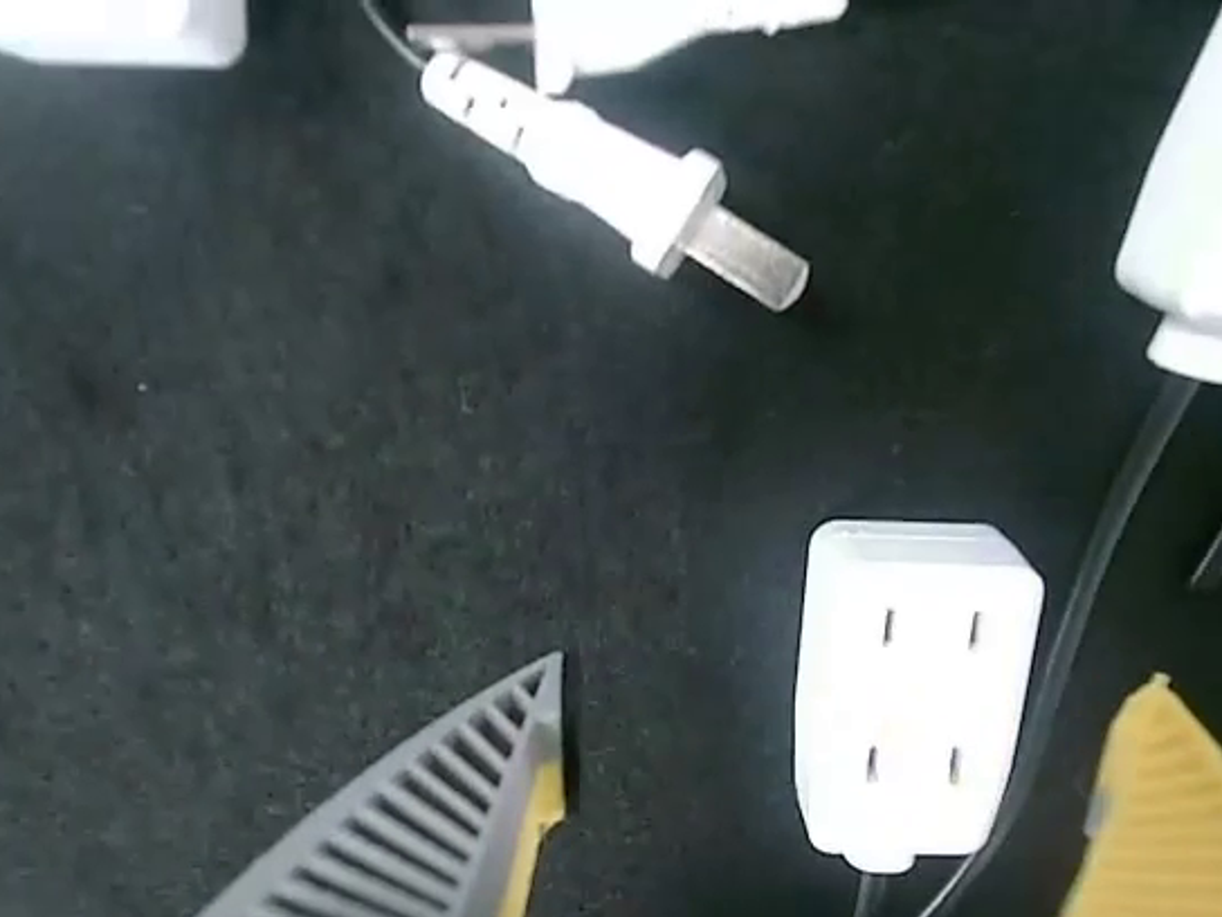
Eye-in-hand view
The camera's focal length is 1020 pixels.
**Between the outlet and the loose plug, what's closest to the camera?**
The loose plug

